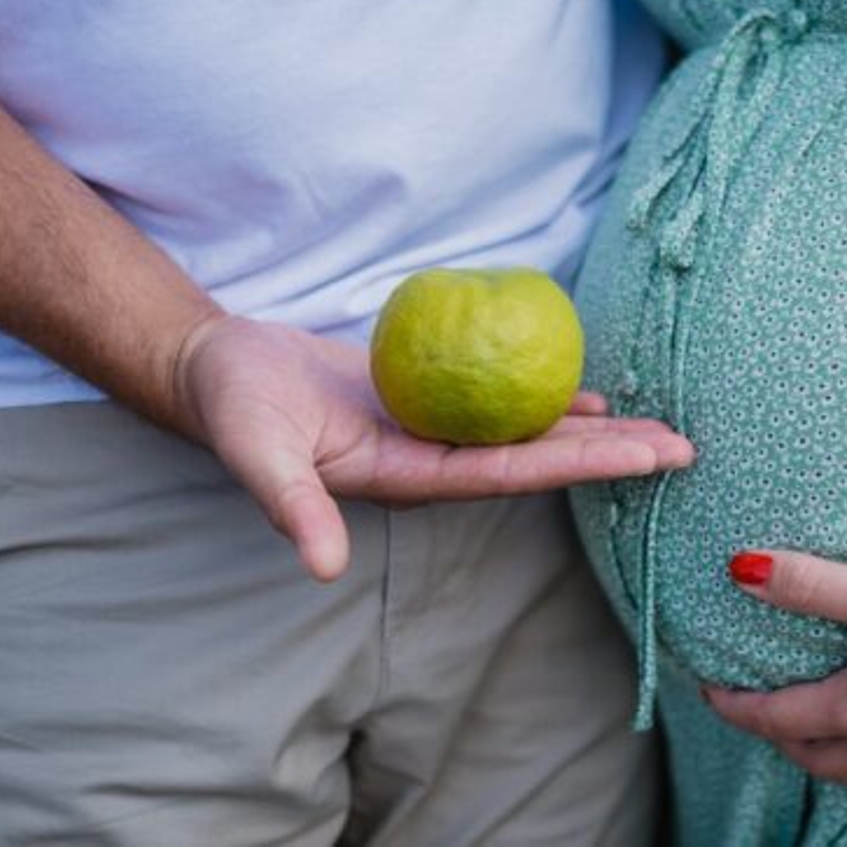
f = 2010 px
> Do you know how wide the lime is? Round it.
0.07 m
> Looking at this photo, what's the depth of the dress drawstring tie? Round it.
0.74 m
> Looking at this photo, what's the depth of the lime? Round it.
0.71 m
